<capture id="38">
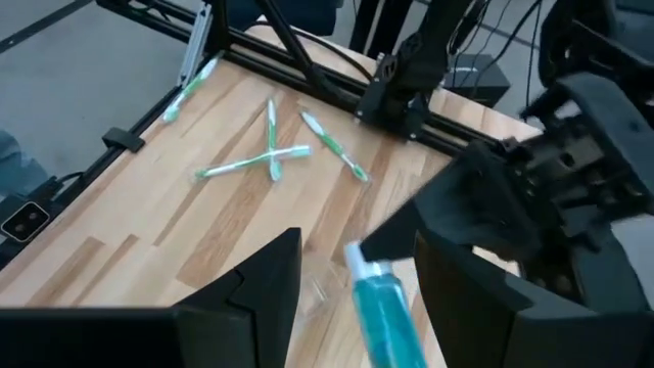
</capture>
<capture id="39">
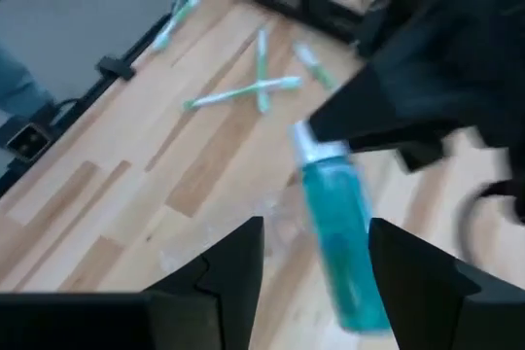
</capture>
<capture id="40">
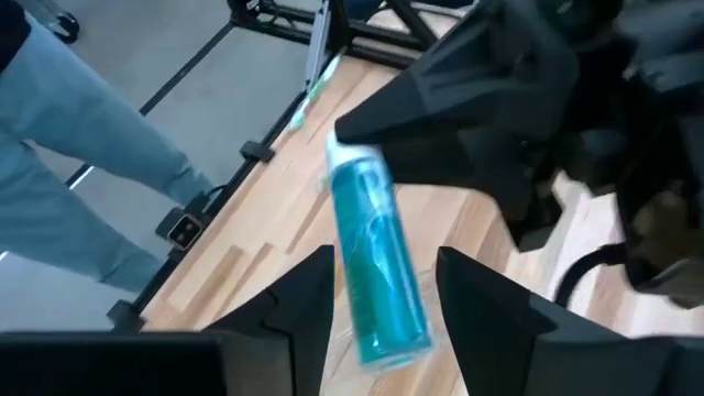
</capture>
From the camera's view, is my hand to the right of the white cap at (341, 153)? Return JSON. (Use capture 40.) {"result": true}
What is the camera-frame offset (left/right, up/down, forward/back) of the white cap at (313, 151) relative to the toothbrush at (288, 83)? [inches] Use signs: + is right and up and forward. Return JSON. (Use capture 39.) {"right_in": 0.4, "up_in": -5.6, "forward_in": -15.2}
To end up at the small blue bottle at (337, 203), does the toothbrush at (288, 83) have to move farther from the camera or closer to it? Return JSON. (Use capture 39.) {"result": "closer"}
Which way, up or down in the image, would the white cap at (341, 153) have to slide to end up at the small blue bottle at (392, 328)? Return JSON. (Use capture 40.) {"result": "down"}
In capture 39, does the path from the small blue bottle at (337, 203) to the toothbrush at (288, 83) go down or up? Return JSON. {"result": "up"}
